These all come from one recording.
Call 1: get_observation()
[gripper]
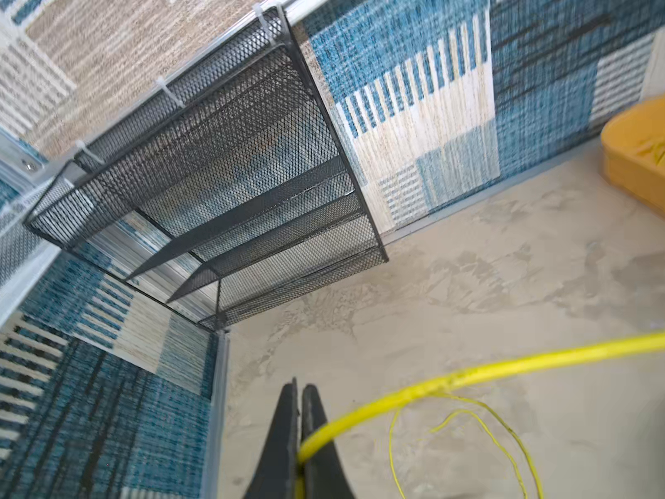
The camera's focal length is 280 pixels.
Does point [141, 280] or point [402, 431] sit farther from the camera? point [141, 280]
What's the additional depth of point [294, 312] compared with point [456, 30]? 6.3 inches
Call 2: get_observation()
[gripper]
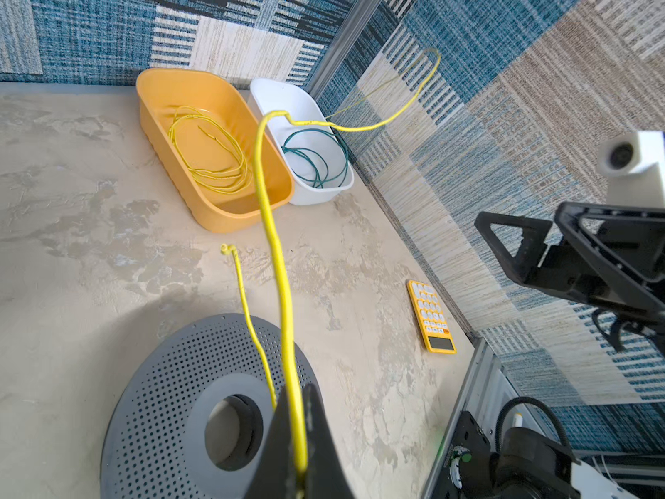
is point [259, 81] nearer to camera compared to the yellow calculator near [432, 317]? yep
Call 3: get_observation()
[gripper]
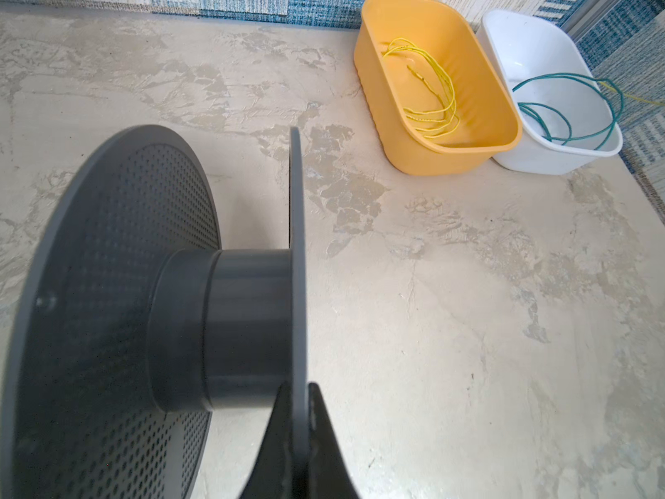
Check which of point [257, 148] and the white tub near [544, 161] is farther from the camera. the white tub near [544, 161]
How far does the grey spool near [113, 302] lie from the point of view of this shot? 3.3 inches
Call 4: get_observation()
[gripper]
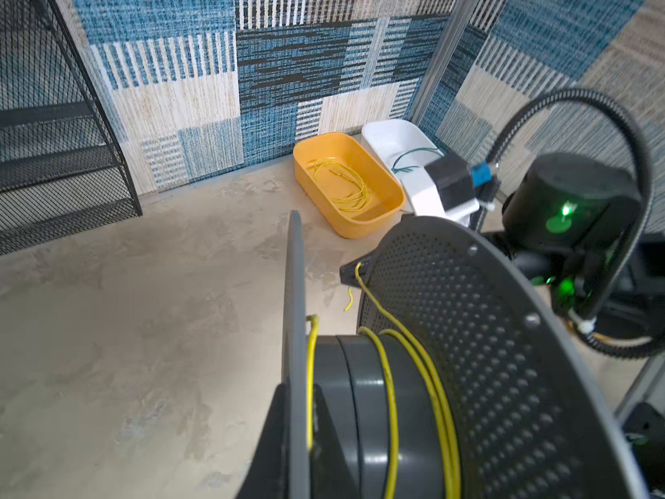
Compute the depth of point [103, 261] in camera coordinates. 17.2 inches
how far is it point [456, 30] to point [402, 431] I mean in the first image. 19.0 inches
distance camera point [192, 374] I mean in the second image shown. 9.6 inches
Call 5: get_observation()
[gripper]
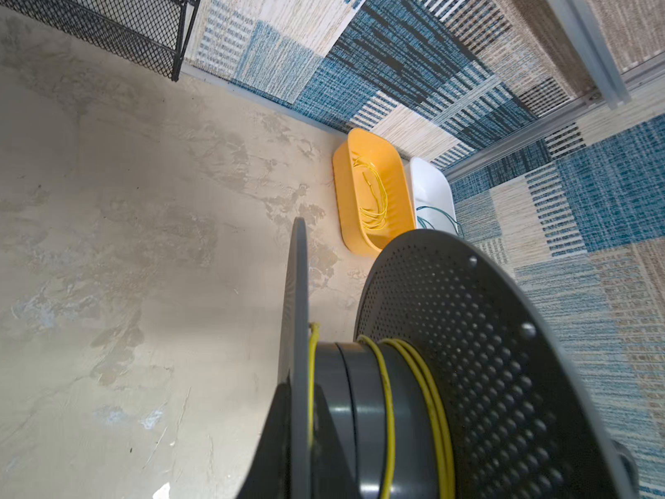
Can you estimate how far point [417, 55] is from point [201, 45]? 15.1 inches
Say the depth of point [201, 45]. 16.8 inches
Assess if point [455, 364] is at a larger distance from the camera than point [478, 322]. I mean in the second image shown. nope
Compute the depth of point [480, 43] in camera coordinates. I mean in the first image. 15.5 inches
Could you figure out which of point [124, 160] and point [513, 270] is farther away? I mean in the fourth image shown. point [124, 160]
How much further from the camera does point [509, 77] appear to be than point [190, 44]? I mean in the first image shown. 4.6 inches
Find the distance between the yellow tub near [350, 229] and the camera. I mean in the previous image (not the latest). 21.3 inches
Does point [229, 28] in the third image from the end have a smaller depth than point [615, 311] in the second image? nope
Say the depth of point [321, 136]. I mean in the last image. 23.2 inches
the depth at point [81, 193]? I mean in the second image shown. 11.9 inches
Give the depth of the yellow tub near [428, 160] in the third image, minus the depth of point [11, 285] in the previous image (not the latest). -2.1 inches
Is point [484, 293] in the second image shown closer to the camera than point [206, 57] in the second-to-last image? nope
